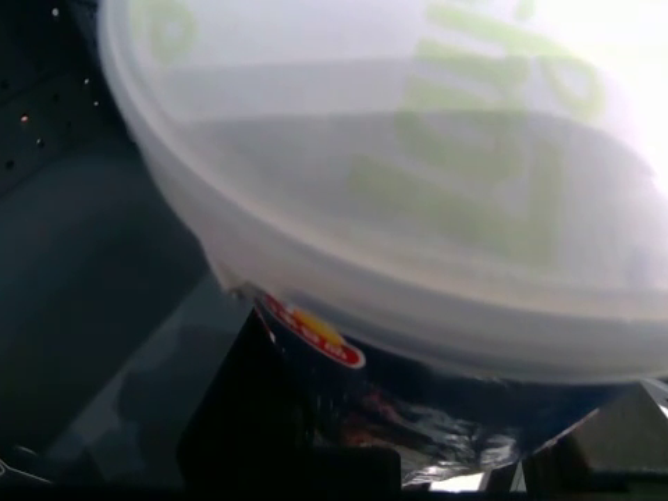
need distance the point at [139, 368] to the point at [67, 196]
Options: 3 in | 6 in
6 in
need distance the point at [4, 337] to the point at [53, 64]
Options: 7 in | 19 in | 12 in
7 in
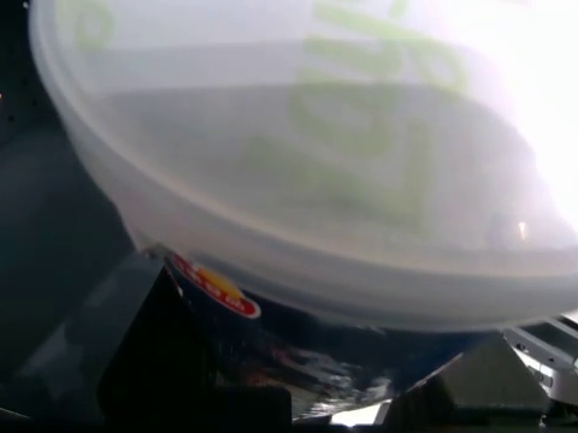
need distance the point at [11, 167] to the point at [5, 303]
Options: 9 in | 17 in | 5 in | 2 in
5 in
need distance the point at [54, 297] to the point at [55, 381]
Options: 2 in | 1 in
2 in
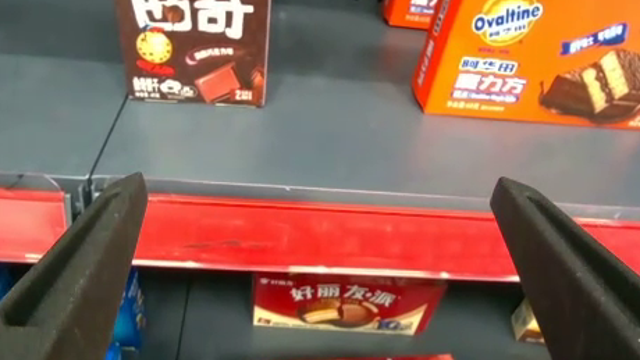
need distance the orange box at [571, 38] to the point at [470, 252]
Options: 3 in | 11 in | 6 in | 20 in
6 in
need distance the point at [483, 124] to the point at [77, 52]
Options: 12 in | 18 in | 27 in | 41 in
12 in
